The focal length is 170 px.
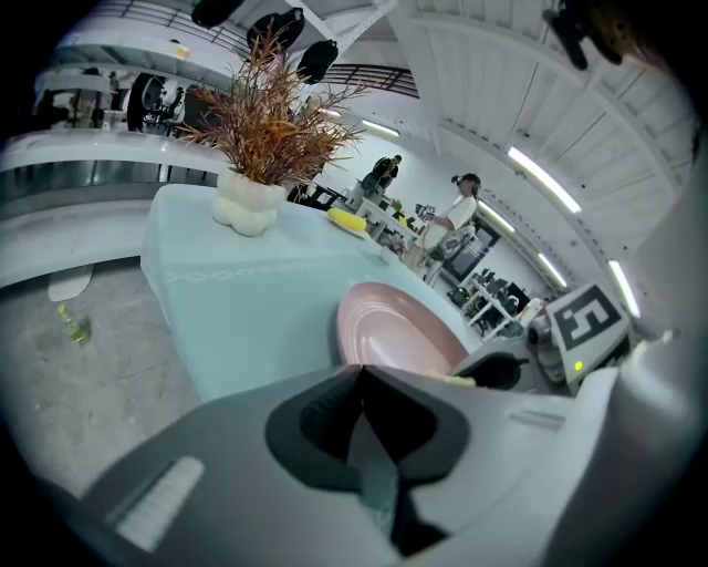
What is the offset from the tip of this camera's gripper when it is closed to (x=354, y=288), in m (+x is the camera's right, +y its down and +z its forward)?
(-0.014, -0.047, 0.097)

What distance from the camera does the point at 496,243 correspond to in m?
4.037

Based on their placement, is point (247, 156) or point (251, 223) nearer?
point (247, 156)

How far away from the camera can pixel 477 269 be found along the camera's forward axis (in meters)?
4.400

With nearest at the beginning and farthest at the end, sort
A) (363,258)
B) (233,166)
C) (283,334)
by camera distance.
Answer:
1. (283,334)
2. (233,166)
3. (363,258)

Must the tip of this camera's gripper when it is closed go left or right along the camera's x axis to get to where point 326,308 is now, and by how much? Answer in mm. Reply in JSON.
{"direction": "left", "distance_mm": 49}

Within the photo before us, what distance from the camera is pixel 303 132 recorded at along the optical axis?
15.0 centimetres

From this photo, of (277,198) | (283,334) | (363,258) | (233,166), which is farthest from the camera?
(363,258)

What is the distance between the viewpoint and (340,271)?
302 mm

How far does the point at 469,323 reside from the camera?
10.539 feet

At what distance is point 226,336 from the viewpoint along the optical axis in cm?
10.9

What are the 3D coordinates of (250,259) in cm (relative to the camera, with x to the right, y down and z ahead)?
(-14.0, -3.0, 19.0)

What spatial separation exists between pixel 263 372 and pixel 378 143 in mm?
5466

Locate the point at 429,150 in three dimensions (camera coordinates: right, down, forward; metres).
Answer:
(1.818, -3.465, 3.453)

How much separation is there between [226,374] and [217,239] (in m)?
0.178

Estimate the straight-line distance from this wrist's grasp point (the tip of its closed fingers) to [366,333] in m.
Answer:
0.088

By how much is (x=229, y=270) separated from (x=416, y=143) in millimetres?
5249

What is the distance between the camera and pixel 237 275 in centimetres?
16.0

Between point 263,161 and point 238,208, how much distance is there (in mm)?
74

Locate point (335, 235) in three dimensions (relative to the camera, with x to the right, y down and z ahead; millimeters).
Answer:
(-67, -134, 451)

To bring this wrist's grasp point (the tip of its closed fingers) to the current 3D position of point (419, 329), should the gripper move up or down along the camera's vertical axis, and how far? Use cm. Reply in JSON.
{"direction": "down", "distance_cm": 3.0}

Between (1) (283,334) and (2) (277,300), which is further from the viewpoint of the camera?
(2) (277,300)

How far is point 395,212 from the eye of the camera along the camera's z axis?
4.989ft

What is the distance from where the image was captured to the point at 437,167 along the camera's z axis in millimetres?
3535

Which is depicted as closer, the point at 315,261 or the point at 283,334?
the point at 283,334

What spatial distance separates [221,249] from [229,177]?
0.324ft

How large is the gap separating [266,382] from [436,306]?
0.476 metres
